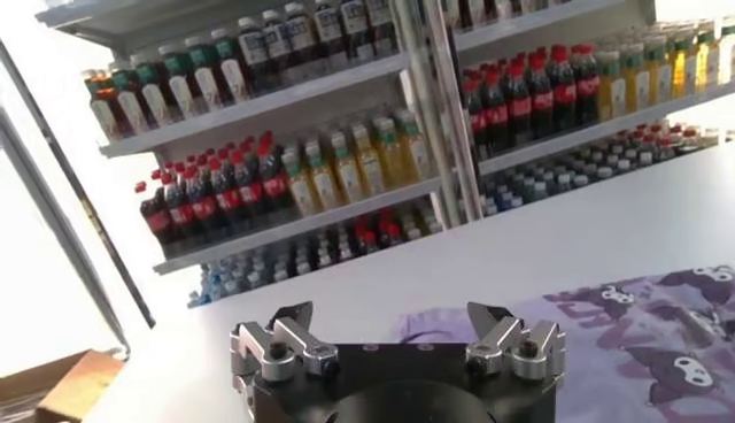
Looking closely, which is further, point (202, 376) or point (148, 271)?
point (148, 271)

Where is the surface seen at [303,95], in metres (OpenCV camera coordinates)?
(-0.175, -0.333, 1.039)

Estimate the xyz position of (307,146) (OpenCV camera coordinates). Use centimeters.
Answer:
(-17.6, -20.7, 110.9)

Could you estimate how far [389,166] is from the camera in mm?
1121

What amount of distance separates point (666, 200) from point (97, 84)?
50.33 inches

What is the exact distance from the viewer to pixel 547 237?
506 mm

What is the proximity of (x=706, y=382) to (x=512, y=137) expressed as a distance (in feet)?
3.18

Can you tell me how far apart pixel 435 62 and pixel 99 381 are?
1927 millimetres

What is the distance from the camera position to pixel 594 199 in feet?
1.85

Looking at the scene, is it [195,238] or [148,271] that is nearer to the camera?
[195,238]

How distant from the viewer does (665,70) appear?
1.10 m

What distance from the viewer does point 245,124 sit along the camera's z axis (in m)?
1.35

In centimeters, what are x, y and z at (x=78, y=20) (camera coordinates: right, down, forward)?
(-75.8, -51.7, 98.5)

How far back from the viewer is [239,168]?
3.526 feet

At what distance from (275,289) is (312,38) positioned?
0.74 metres

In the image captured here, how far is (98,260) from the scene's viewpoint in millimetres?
1780

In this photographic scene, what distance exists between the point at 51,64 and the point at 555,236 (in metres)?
1.88

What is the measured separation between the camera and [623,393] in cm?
27.4

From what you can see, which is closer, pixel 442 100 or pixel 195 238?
pixel 442 100

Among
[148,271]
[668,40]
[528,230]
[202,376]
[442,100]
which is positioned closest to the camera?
[202,376]

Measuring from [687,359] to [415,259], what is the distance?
0.32 metres

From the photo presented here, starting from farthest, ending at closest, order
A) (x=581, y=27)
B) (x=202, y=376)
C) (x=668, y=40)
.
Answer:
1. (x=581, y=27)
2. (x=668, y=40)
3. (x=202, y=376)

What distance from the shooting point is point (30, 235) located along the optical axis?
1710 mm
